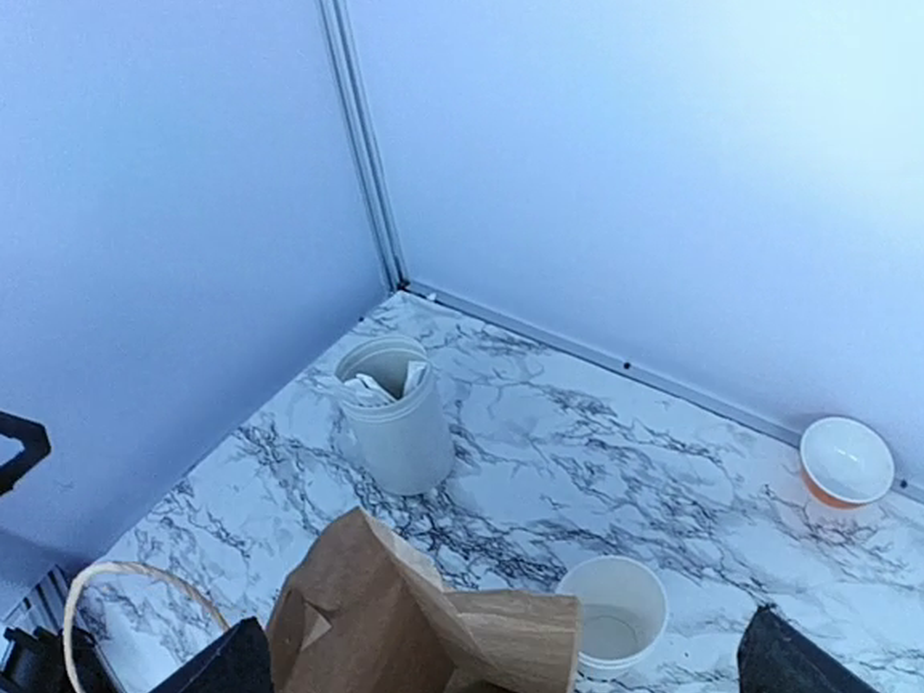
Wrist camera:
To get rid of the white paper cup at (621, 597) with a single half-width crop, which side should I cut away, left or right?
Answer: Right.
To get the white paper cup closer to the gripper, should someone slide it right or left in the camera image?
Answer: Left.
